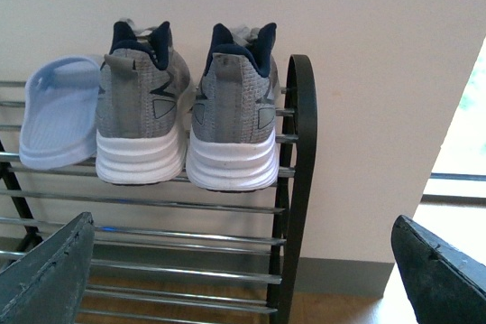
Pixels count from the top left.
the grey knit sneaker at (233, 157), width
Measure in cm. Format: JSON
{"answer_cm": 6.8}
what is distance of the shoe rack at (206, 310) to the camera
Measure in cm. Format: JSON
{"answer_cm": 77.5}
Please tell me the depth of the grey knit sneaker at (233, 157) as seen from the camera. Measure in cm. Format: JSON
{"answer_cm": 30.3}
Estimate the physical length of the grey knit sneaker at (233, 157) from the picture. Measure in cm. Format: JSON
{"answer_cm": 13.8}
